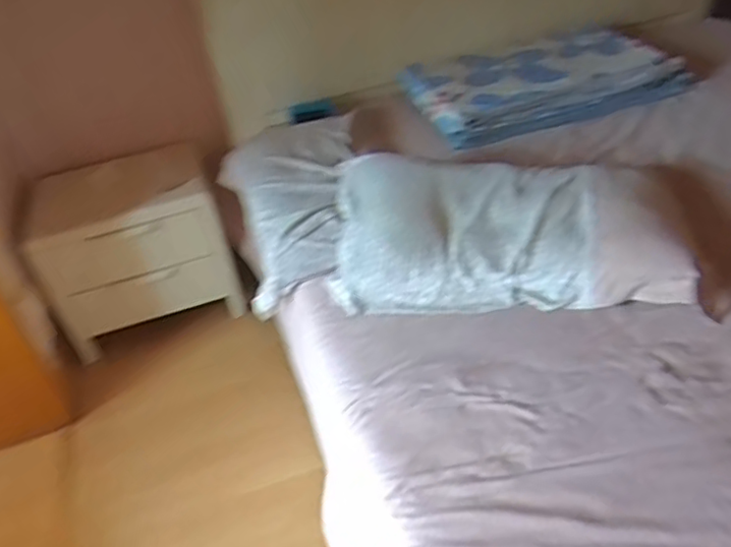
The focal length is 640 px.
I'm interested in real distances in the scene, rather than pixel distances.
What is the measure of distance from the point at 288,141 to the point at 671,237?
0.912m

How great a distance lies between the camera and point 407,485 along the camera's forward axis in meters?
0.939

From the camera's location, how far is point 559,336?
1137 millimetres

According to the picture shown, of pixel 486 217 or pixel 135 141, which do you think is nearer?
pixel 486 217

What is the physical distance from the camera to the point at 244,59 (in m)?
1.835

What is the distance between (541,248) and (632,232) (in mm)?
163

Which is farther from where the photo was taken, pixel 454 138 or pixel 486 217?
pixel 454 138

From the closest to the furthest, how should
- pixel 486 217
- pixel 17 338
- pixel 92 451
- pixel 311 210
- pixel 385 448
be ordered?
pixel 385 448 < pixel 486 217 < pixel 311 210 < pixel 17 338 < pixel 92 451

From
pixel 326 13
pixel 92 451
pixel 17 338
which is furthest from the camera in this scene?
pixel 326 13

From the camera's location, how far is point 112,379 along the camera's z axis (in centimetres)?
188.0

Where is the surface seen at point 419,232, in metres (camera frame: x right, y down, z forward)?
(0.108, -0.081, 1.260)

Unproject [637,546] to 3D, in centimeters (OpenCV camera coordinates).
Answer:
(34.6, 34.8, 81.1)

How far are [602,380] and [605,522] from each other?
245mm

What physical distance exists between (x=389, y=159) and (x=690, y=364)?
70.4 centimetres

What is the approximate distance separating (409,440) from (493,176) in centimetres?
61.1

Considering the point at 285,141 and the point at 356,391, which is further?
the point at 285,141

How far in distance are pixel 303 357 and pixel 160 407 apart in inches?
29.52

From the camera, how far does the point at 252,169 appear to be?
61.86 inches

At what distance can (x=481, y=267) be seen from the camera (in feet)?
3.963

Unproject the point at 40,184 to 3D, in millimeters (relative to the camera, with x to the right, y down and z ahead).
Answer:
(-923, -253, 1810)

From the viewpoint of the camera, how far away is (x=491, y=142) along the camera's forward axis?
1.637m

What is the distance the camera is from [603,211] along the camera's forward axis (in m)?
1.203

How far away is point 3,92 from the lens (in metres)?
1.658
